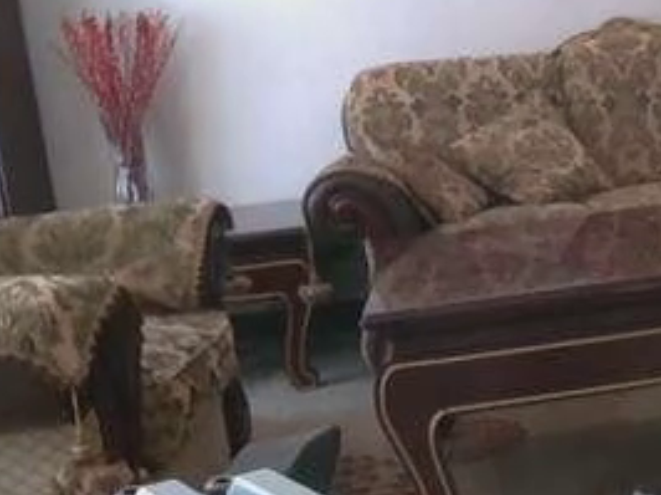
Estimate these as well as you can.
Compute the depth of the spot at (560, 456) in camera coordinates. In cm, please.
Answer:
~223.4 centimetres
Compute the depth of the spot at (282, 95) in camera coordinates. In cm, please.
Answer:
~375.8 centimetres
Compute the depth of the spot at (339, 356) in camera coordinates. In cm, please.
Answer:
~336.4 centimetres
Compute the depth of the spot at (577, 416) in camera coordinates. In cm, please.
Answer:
~244.0 centimetres
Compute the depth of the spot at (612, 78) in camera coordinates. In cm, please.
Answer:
~334.4 centimetres
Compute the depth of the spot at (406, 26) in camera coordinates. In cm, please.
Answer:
~367.2 centimetres
